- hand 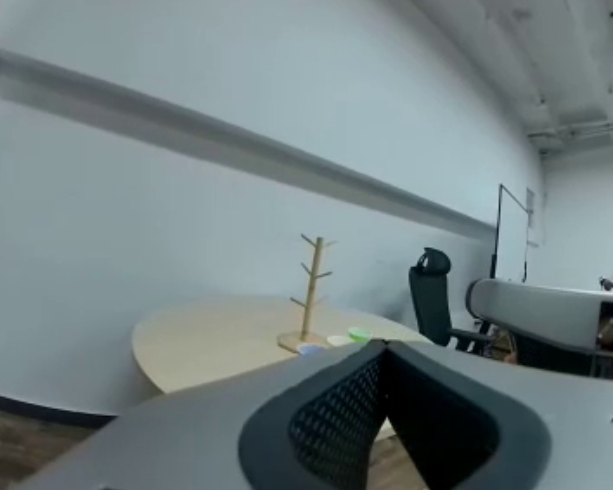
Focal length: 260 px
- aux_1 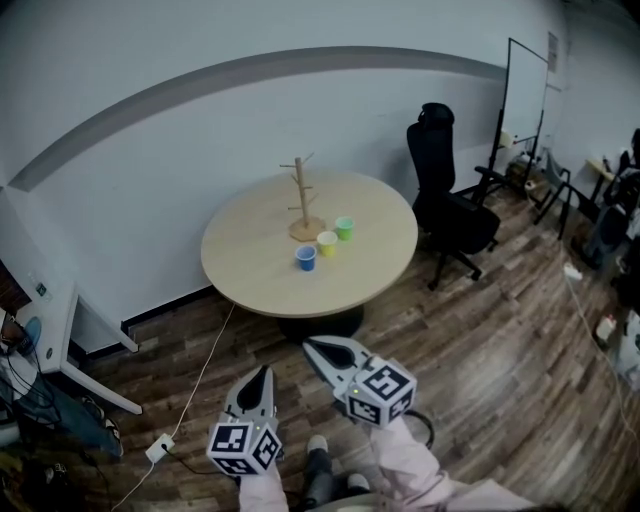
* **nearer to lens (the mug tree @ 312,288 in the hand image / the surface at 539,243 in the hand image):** the mug tree @ 312,288 in the hand image
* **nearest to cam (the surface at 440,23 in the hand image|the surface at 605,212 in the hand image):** the surface at 440,23 in the hand image
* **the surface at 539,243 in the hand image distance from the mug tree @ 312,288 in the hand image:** 3.97 meters
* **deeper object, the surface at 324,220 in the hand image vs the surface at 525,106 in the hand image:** the surface at 525,106 in the hand image
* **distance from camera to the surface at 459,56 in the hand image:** 1.77 meters
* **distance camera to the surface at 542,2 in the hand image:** 1.00 meters
